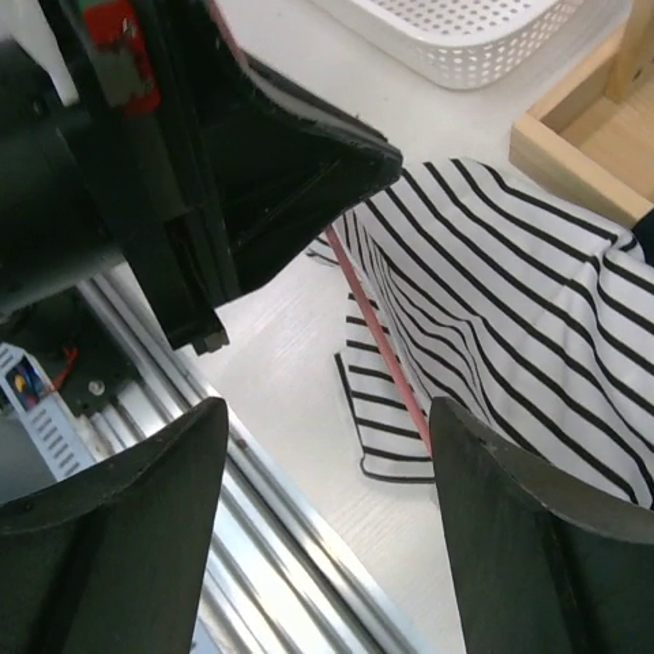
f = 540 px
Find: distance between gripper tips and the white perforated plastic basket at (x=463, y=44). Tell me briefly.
Roughly 35.8 cm.

